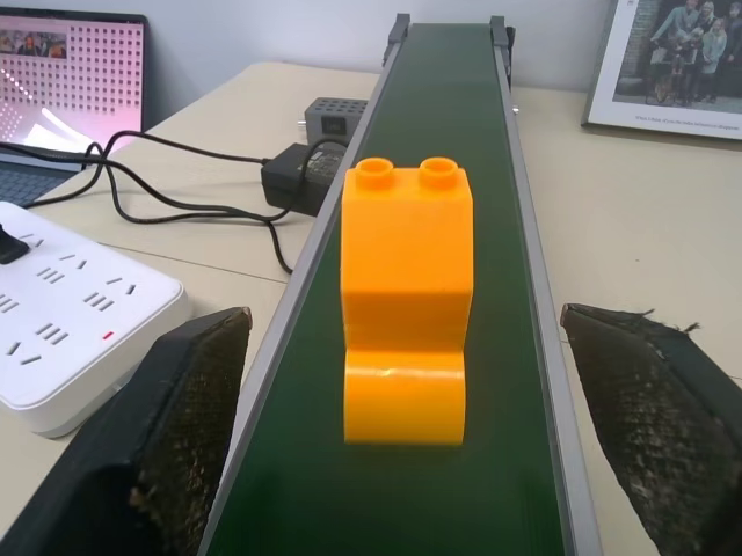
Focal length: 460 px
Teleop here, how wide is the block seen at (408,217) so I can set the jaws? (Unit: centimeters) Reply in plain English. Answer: Measured across, the block seen at (408,217) comes to 2.9 centimeters.
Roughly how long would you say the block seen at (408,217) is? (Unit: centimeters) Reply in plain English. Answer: The object referred to as the block seen at (408,217) is roughly 7.1 centimeters long.
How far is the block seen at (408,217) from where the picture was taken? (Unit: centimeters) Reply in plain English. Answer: From where the picture was taken, the block seen at (408,217) is about 10.2 centimeters away.
